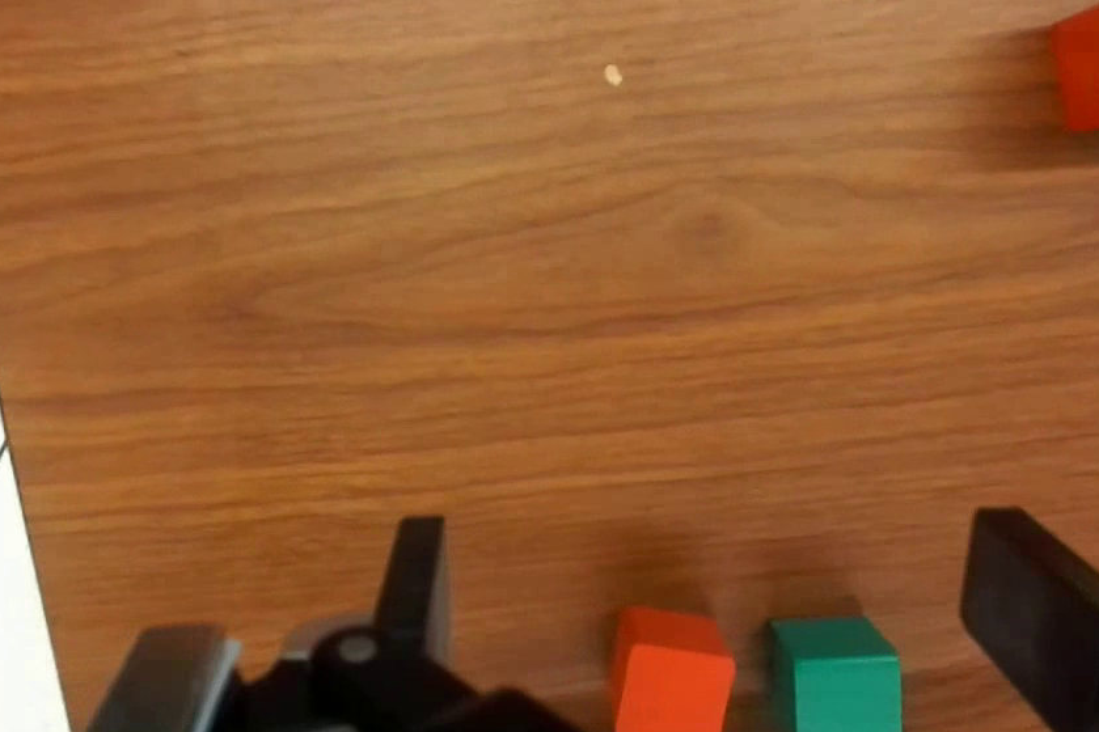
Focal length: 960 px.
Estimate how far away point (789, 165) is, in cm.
27.1
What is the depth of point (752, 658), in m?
0.298
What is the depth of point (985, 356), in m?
0.280
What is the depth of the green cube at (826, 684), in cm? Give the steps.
Physical size ≈ 3.7 cm
Endpoints: (770, 687), (902, 682)
Size in the image = √((902 - 770)² + (687 - 682)²) = 132 px
Depth = focal length · physical size / size in the image = 960 · 3.7 / 132 = 26.9 cm
